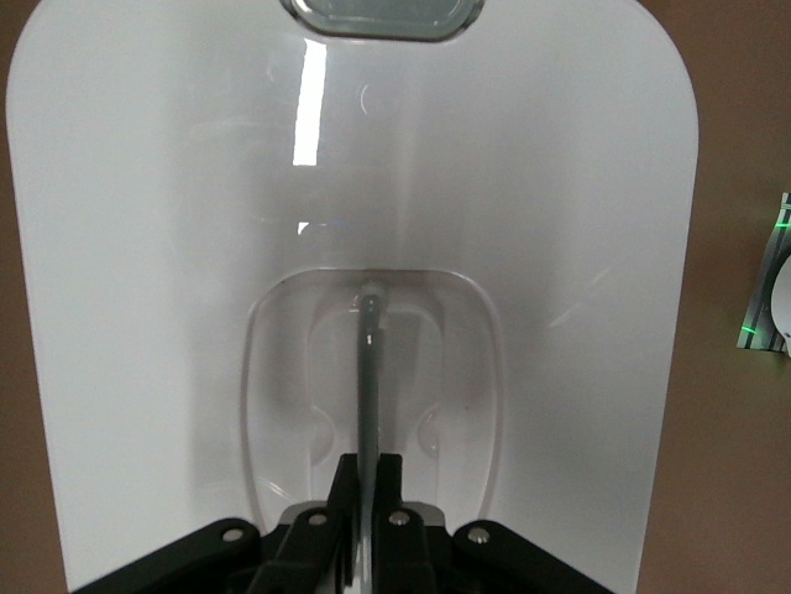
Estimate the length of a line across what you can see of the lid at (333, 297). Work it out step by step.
Actual size ≈ 25.1 cm
Edges: (27, 297), (679, 297)
Apparent size = 679 − 27 = 652 px
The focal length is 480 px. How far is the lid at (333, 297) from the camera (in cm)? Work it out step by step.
Depth = focal length × actual size / apparent size = 480 × 25.1 / 652 = 18.5 cm
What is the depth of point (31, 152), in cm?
15.4
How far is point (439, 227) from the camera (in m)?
0.191
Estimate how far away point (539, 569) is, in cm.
9.7
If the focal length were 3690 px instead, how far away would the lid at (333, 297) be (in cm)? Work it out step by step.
Depth = focal length × actual size / apparent size = 3690 × 25.1 / 652 = 142.1 cm
